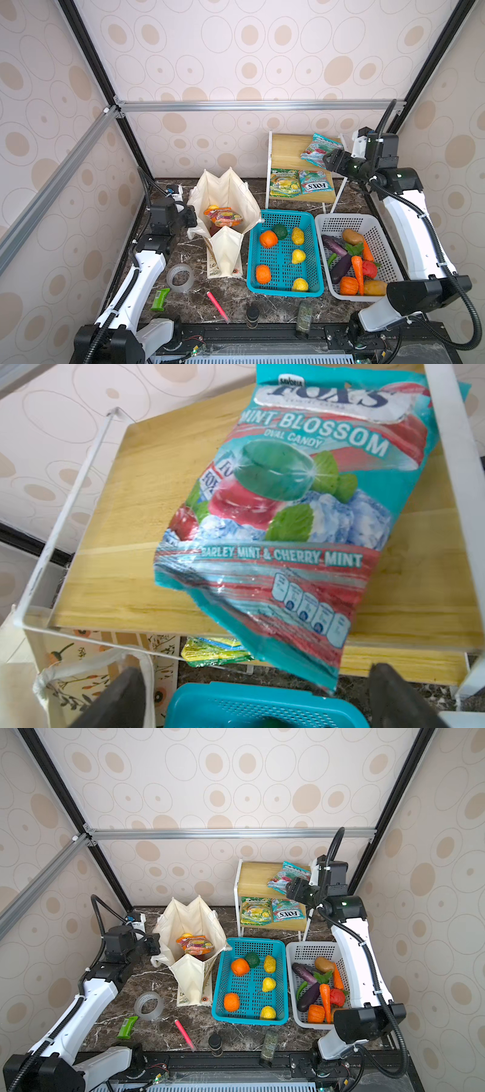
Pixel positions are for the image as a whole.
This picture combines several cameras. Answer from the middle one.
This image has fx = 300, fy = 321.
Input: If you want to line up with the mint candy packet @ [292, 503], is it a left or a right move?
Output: Right
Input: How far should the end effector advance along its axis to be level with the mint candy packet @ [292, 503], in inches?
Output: Approximately 2.6 in
